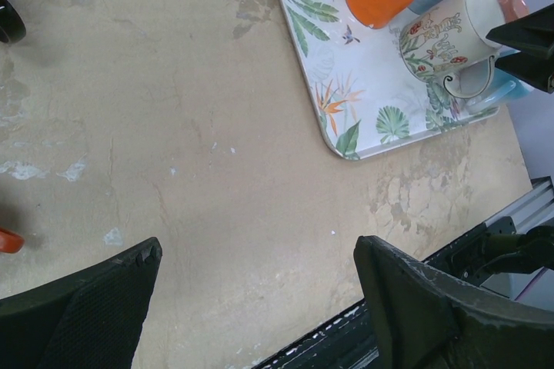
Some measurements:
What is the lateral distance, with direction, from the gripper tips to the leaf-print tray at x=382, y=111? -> Right: 157 millimetres
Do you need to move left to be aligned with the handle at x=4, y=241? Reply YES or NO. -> YES
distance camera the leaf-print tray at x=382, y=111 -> 492 millimetres
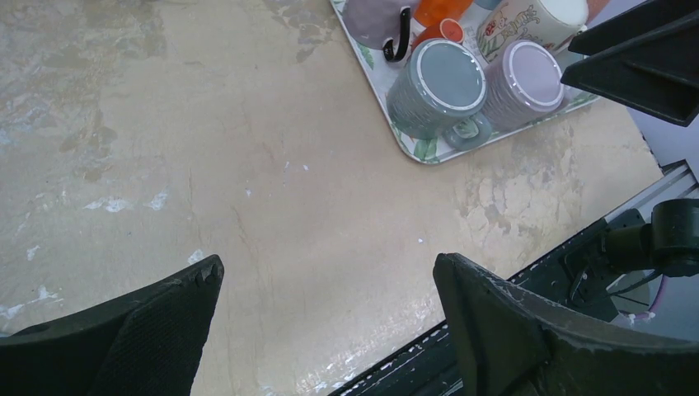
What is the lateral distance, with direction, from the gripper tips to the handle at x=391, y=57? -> Right: 58 millimetres
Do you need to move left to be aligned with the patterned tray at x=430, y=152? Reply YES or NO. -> NO
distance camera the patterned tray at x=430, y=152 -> 472 millimetres
